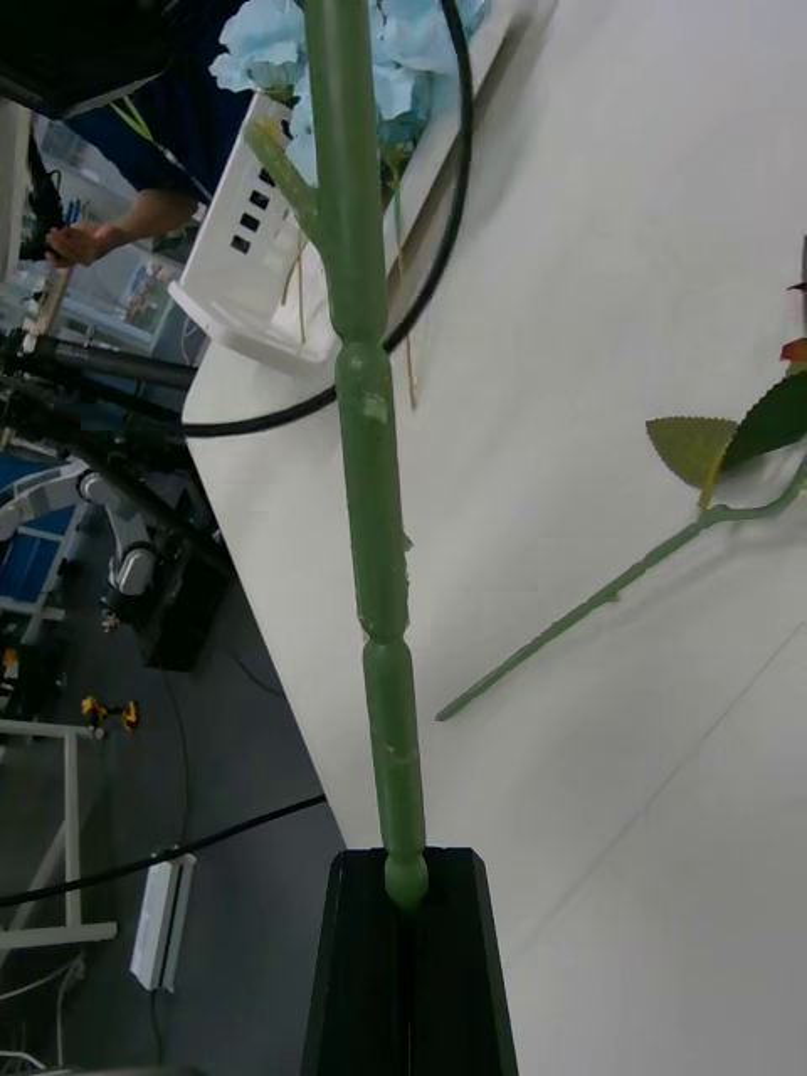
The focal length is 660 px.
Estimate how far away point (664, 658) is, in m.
0.29
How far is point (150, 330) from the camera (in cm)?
447.5
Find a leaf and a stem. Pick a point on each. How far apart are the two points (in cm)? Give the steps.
Leaf: at (690, 449), depth ≈ 30.2 cm
Stem: at (722, 513), depth ≈ 28.3 cm
Gap in the image plane ≈ 3.1 cm
Depth gap = 30.2 − 28.3 = 1.9 cm
Total distance = √(gap in the image plane² + depth gap²) = √(3.1² + 1.9²) = 3.6 cm
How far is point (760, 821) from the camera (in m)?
0.24
